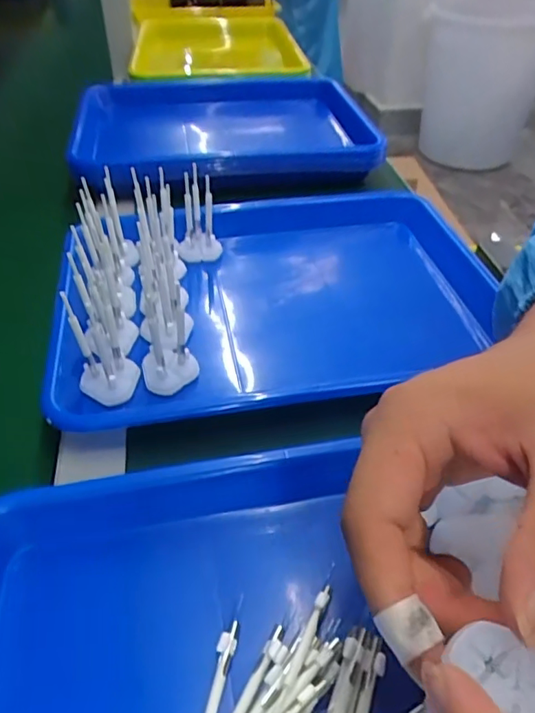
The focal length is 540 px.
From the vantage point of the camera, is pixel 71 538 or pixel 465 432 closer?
pixel 465 432

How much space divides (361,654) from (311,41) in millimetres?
2350

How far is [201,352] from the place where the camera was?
1.285ft

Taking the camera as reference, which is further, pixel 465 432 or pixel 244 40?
pixel 244 40

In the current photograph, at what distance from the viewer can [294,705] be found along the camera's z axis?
22.1 cm

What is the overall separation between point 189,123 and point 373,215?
30.3 centimetres

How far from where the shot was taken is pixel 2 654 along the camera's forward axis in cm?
25.7

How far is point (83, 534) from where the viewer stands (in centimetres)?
28.1

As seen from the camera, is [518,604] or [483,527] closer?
[518,604]

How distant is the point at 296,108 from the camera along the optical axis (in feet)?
2.436

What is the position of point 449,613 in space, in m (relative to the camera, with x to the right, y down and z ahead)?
(0.059, 0.084, 0.176)

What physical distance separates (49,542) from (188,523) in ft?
0.230

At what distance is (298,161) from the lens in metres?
0.552

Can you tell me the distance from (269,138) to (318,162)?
9.32 inches

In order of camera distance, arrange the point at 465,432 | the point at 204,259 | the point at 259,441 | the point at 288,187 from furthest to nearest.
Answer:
the point at 288,187 > the point at 204,259 > the point at 259,441 > the point at 465,432

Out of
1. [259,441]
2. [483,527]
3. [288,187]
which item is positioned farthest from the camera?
[288,187]

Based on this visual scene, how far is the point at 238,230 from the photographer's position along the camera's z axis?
0.501 m

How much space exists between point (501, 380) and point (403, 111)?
2784mm

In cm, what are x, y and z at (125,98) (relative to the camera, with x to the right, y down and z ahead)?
(-17.9, -32.6, 68.6)

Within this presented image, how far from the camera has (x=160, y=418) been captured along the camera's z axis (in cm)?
31.8

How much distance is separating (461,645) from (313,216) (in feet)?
1.345

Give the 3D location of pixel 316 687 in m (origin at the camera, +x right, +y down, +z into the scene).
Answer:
(0.020, 0.137, 0.225)

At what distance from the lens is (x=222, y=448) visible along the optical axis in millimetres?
351
